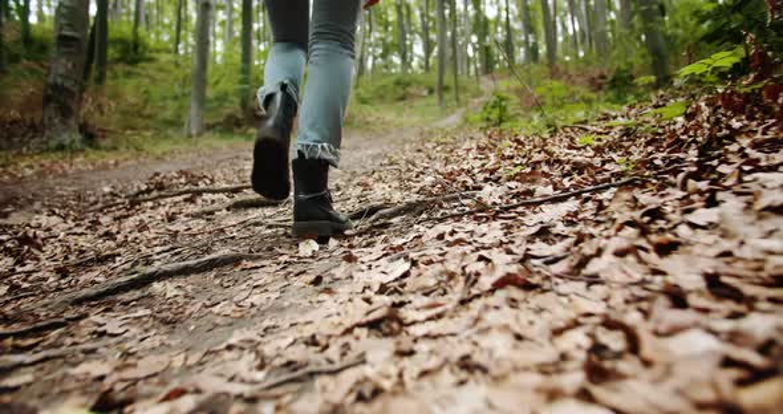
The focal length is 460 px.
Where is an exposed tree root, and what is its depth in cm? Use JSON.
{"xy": [147, 277], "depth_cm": 140.3}
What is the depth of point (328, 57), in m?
1.461
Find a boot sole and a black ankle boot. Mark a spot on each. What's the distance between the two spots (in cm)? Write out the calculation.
Boot sole: pixel (270, 169), depth ≈ 142.0 cm
Black ankle boot: pixel (274, 145), depth ≈ 137.3 cm
Offset in the image plane ≈ 7.1 cm
Depth offset = 142.0 − 137.3 = 4.7 cm
Straight-line distance = √(offset in the image plane² + depth offset²) = √(7.1² + 4.7²) = 8.5 cm
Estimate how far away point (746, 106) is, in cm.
173.8
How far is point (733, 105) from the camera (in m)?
1.761
